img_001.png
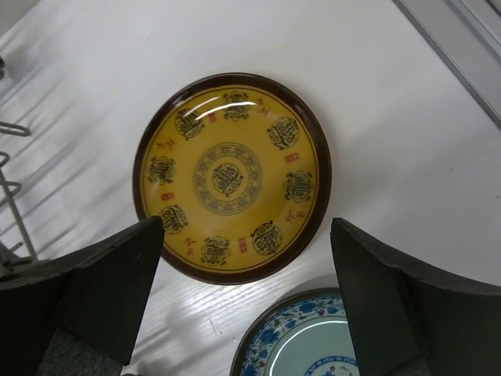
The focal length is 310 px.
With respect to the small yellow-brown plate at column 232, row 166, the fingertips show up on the right side of the frame.
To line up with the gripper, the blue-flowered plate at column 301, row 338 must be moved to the left in this image.
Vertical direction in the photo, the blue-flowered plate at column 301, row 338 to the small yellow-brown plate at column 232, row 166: up.
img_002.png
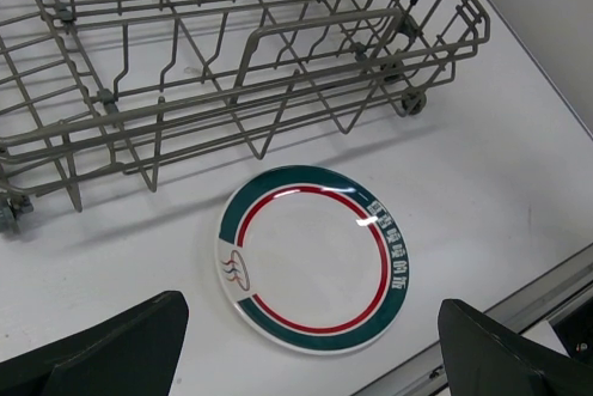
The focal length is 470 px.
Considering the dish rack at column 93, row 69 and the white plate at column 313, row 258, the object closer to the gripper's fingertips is the white plate.
